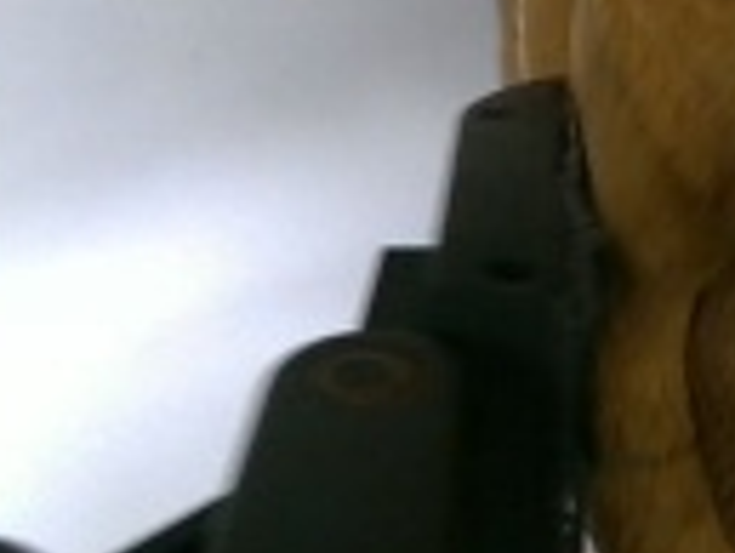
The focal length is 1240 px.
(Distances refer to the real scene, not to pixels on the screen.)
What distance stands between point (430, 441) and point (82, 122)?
0.621 ft

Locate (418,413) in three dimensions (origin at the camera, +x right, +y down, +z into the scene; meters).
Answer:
(0.003, 0.007, 0.070)

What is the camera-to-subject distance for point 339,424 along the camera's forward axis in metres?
0.07

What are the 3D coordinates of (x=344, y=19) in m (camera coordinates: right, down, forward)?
(-0.004, -0.048, 0.231)

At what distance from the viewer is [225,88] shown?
23.8 cm

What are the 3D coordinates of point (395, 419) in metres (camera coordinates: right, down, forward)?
(0.002, 0.008, 0.069)

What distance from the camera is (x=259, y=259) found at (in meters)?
0.25

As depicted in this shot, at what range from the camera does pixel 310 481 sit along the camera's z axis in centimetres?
6.6

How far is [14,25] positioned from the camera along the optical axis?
0.784 feet

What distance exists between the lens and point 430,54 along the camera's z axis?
23.2cm

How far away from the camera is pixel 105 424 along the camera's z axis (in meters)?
0.27

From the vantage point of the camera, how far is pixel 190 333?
257mm

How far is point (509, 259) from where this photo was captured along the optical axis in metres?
0.08
